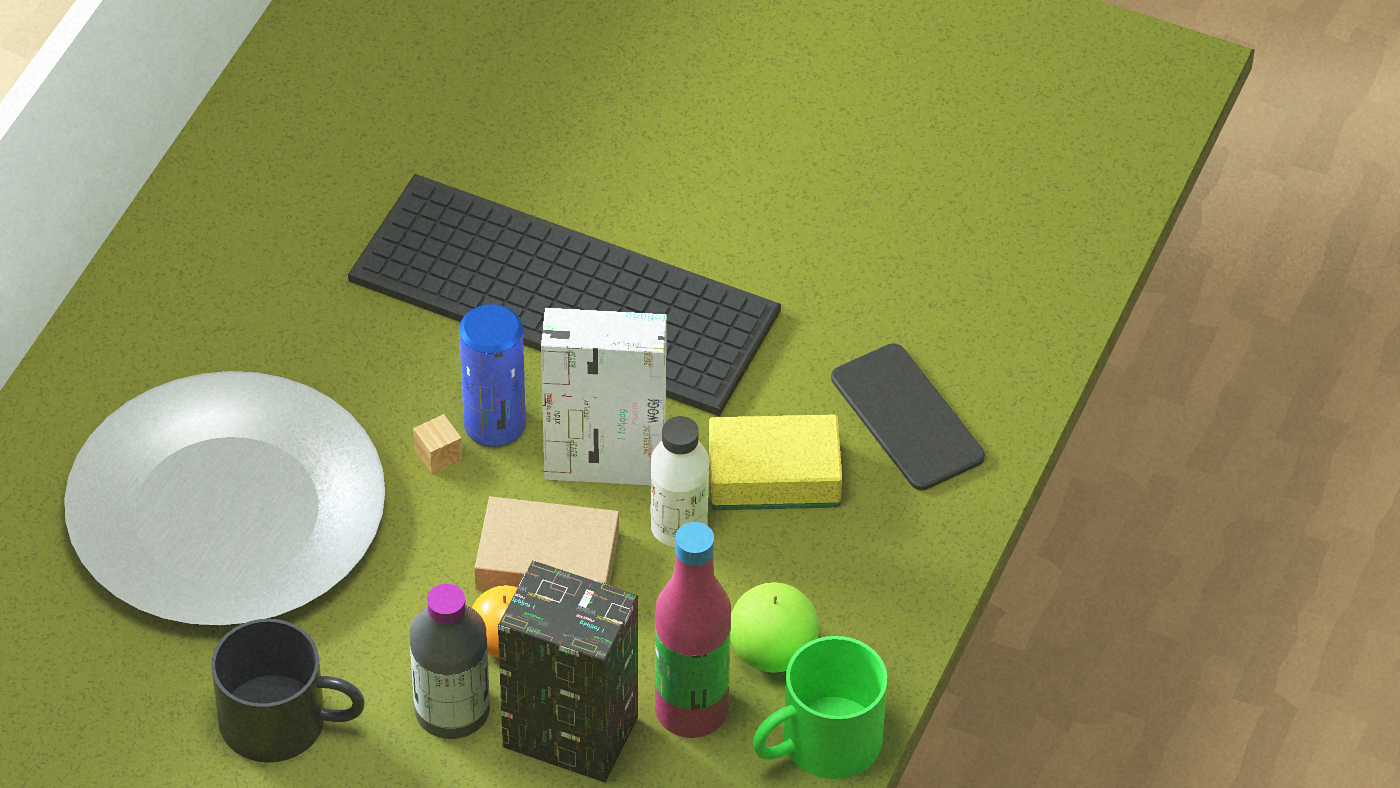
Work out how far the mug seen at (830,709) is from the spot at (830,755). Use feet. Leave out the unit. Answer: 0.2
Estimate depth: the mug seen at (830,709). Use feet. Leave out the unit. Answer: 11.8
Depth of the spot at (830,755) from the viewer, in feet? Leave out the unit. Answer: 11.6
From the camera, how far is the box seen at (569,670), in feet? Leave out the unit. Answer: 11.3
